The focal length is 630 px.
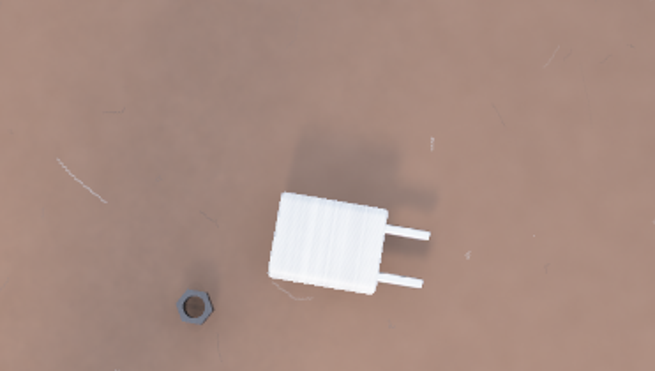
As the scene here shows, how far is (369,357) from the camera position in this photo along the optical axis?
0.801 feet

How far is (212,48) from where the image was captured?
26.5 cm

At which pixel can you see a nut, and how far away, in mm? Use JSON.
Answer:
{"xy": [184, 311], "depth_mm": 238}

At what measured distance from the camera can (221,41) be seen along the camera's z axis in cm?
26.6

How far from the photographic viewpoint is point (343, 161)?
259 mm

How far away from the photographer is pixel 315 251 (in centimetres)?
23.5

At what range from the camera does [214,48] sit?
26.5 centimetres

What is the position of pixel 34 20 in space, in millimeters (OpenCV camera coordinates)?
(-135, -78, 265)

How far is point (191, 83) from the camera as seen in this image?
26.2 cm

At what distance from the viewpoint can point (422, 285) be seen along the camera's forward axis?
24.1 centimetres

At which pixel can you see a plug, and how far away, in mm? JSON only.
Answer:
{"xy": [336, 244], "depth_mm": 236}
